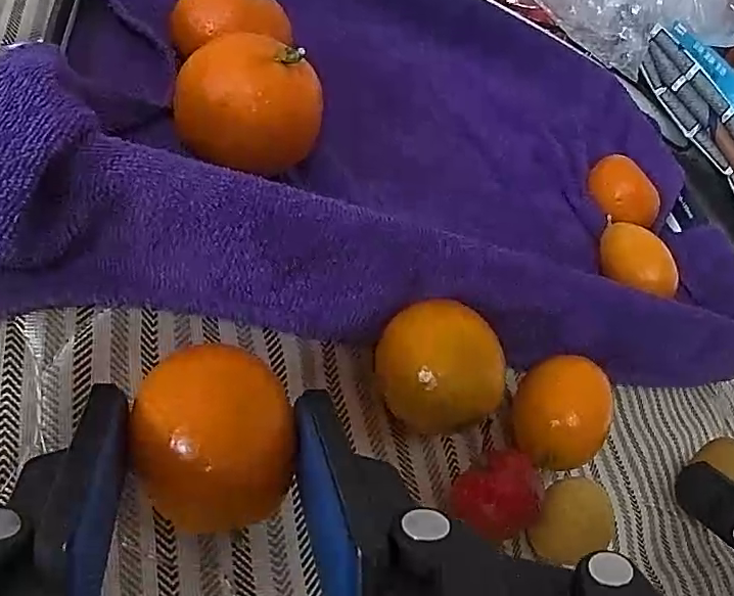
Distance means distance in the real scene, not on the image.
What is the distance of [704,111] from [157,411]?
0.47 meters

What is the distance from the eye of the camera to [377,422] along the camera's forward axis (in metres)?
0.16

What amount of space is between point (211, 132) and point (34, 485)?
4.12 inches

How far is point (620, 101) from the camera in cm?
36.8

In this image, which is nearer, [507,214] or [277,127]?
[277,127]

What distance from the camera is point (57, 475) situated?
81mm

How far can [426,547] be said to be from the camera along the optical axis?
0.08 m

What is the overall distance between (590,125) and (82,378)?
319 millimetres

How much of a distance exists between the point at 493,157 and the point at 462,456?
0.15m

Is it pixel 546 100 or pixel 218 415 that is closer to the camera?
pixel 218 415

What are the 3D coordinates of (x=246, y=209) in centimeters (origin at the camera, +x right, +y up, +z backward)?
(-2.5, 1.8, -12.8)

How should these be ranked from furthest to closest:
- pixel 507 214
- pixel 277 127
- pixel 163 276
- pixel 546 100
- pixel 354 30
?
pixel 546 100, pixel 354 30, pixel 507 214, pixel 277 127, pixel 163 276

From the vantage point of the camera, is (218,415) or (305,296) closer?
(218,415)

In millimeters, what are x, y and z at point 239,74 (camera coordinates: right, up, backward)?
(-31, 58, -153)

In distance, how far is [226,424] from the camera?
4.08 inches

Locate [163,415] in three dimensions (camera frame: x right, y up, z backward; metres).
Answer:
(-0.034, -0.021, -0.102)

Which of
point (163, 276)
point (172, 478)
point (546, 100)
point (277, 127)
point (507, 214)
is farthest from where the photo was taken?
point (546, 100)

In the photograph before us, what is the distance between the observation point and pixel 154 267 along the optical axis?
5.22 inches

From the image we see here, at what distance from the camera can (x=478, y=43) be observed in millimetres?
326

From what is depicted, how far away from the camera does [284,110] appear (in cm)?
15.9

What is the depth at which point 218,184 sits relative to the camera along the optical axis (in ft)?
0.40

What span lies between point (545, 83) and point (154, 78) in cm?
25.1

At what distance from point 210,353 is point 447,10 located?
0.27 metres
